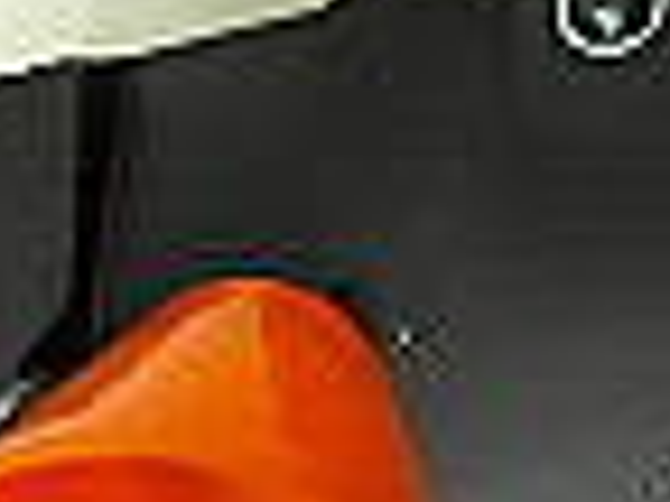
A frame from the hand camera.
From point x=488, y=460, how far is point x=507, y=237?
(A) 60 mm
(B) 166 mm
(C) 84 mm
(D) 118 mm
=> (D)
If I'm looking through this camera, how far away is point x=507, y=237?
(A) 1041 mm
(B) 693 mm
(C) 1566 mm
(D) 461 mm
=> (D)
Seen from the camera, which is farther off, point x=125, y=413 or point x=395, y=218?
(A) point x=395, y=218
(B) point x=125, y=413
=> (A)
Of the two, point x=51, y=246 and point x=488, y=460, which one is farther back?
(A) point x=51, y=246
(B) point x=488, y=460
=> (A)
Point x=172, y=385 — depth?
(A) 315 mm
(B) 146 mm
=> (B)
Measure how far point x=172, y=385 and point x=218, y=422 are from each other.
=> 17 mm.
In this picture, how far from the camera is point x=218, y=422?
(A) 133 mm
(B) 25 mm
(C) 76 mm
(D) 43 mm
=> (A)
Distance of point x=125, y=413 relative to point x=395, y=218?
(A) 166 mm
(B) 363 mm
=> (B)
